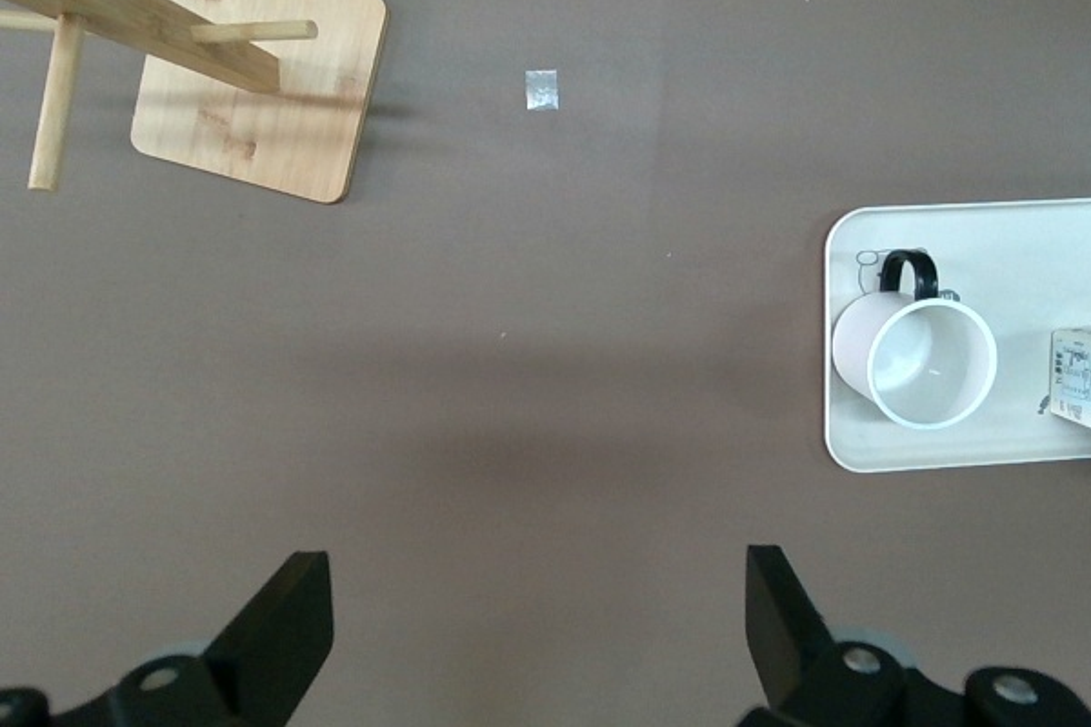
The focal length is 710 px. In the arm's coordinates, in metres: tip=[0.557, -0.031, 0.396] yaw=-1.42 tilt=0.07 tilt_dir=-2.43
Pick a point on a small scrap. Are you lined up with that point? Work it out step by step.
Small scrap: at (540, 91)
Going straight down, the gripper lands at: (556, 305)
Error right in the image ≈ -0.008 m
Error up in the image ≈ 0.165 m
Image right, in the arm's axes = (cos(yaw), sin(yaw)) = (cos(-1.42), sin(-1.42)) = (0.150, -0.989)
Image up, in the arm's axes = (-sin(yaw), cos(yaw)) = (0.989, 0.150)
Move = error right * image right + error up * image up = -0.008 * (0.150, -0.989) + 0.165 * (0.989, 0.150) = (0.162, 0.033) m
New position = tip + move = (0.557, -0.031) + (0.162, 0.033) = (0.719, 0.002) m
Length of the move = sqrt(0.162^2 + 0.033^2) = 0.165 m
Lined up (within 0.02 m)? 0.165 >= 0.02, so no
